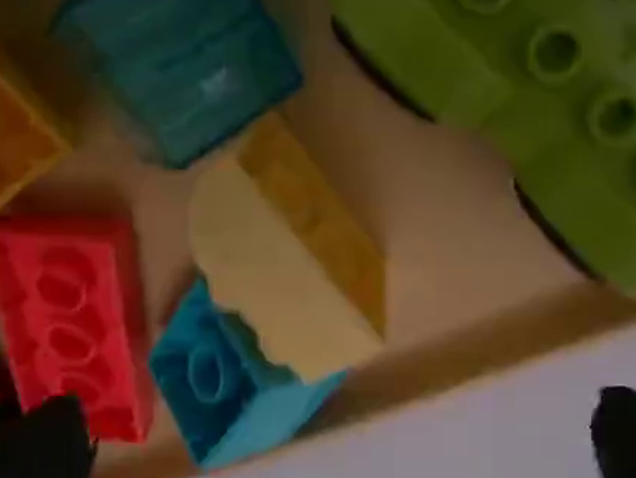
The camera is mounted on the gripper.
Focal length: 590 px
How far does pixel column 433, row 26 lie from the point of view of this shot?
3.3 in
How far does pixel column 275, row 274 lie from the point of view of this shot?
4.2 in
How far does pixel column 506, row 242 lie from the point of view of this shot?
5.2 in
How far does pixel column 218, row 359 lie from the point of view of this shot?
5.2 in
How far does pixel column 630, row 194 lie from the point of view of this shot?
3.8 in
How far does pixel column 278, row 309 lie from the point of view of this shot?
4.4 in
